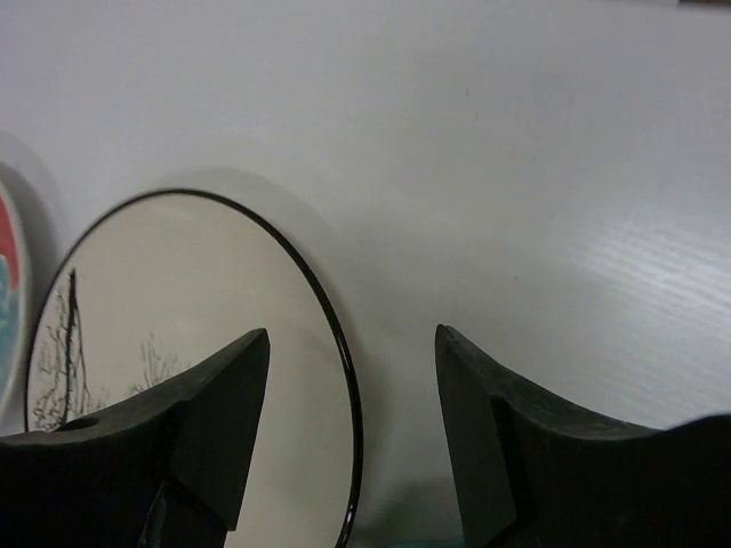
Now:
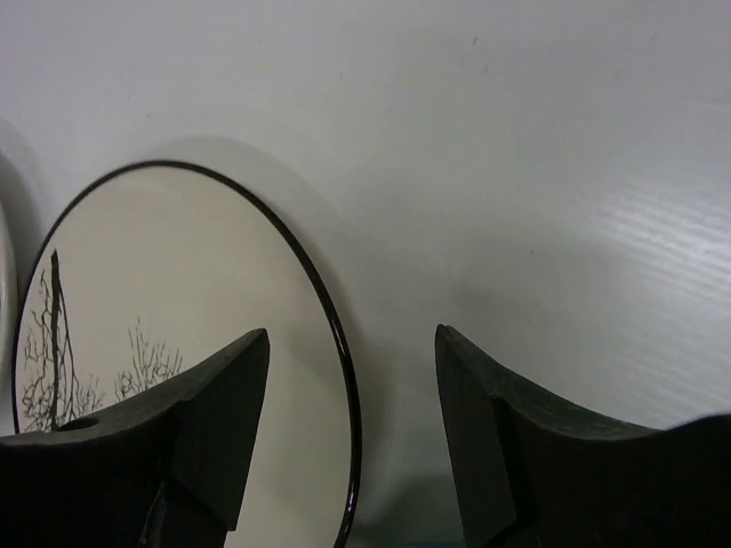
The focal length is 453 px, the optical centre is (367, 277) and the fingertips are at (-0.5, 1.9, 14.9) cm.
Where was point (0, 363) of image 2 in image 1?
[15, 374]
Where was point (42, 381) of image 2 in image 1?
[54, 393]
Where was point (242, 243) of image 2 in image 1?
[252, 263]
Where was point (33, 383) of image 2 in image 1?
[45, 394]
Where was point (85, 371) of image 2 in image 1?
[96, 384]
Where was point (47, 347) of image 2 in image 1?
[60, 360]
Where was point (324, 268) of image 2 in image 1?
[329, 286]
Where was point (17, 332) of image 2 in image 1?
[32, 346]
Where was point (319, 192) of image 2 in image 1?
[325, 218]
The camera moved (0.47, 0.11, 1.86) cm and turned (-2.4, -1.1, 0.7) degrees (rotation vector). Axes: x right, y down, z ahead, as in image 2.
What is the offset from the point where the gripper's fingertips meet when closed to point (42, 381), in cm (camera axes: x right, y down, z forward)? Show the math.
In image 1: (54, 393)
Lens distortion: small
With the camera's turn undone = (54, 393) rotated by (2.4, 1.1, -0.7) degrees = (71, 375)
Parallax in x = 71 - 42 = 29 px
Pixels from centre = 71 - 367 = -296 px
Depth = (focal length · move right - pixels from centre · move ahead) / parallax = (453 · 0.47 - (-296) · 1.86) / 29 = (212.91 - (-550.56)) / 29 = 763.47 / 29 = 26.3 cm
Right of the camera ≈ -19.2 cm
Down from the camera ≈ 6.2 cm
From the fingertips = (right, down, depth) - fingertips = (-19.2, 6.2, 26.3) - (-0.5, 1.9, 14.9) = (-18.7, 4.3, 11.4) cm
Between the fingers? no
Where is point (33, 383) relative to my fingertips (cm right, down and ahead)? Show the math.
In image 1: (45, 394)
Lens distortion: small
With the camera's turn undone = (45, 394) rotated by (2.4, 1.1, -0.7) degrees = (62, 376)
Parallax in x = 62 - 33 = 29 px
Pixels from centre = 62 - 367 = -305 px
Depth = (focal length · move right - pixels from centre · move ahead) / parallax = (453 · 0.47 - (-305) · 1.86) / 29 = (212.91 - (-567.3)) / 29 = 780.21 / 29 = 26.9 cm
Right of the camera ≈ -20.1 cm
Down from the camera ≈ 6.4 cm
From the fingertips = (right, down, depth) - fingertips = (-20.1, 6.4, 26.9) - (-0.5, 1.9, 14.9) = (-19.6, 4.5, 12.0) cm
Between the fingers? no
